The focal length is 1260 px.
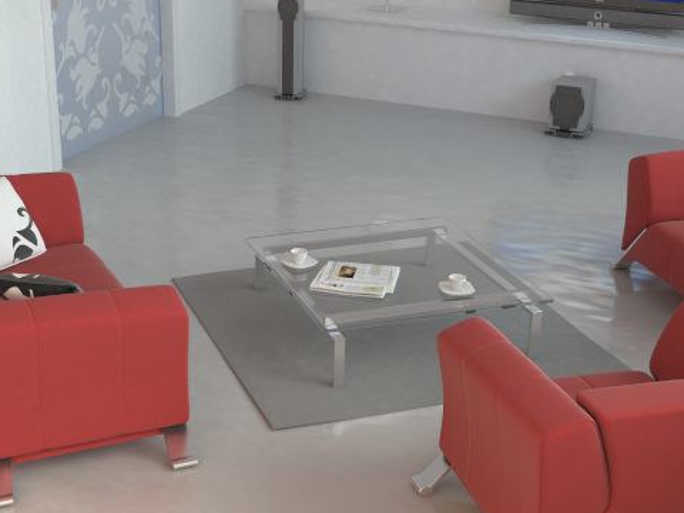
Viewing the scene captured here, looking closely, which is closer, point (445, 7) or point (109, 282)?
point (109, 282)

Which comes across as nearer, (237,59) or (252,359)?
(252,359)

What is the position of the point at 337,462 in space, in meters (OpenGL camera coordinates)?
(-0.02, -0.80, -4.88)

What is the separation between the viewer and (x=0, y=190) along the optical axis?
225 inches

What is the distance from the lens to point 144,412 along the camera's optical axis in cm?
477

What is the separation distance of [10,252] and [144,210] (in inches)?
78.3

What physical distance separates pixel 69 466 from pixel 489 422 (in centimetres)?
168

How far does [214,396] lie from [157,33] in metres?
4.60

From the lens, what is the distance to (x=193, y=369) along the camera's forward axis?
18.4 ft

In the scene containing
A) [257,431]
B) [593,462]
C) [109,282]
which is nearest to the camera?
[593,462]

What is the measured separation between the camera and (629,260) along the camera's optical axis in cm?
667

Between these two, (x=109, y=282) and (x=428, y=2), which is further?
(x=428, y=2)

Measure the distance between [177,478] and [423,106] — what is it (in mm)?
5733

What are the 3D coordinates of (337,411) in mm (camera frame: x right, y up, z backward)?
(-21, -646, -5249)

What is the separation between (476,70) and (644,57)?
1.25 meters

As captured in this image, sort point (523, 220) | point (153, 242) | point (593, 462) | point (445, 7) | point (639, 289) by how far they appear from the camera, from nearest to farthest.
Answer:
point (593, 462) < point (639, 289) < point (153, 242) < point (523, 220) < point (445, 7)

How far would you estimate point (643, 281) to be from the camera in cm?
670

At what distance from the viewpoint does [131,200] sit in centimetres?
773

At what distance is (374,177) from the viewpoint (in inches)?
325

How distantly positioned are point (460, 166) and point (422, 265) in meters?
2.60

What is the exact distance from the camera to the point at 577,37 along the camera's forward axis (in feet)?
30.4

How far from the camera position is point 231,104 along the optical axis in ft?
32.4

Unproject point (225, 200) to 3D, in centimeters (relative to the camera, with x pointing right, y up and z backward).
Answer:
(-71, 34, -777)
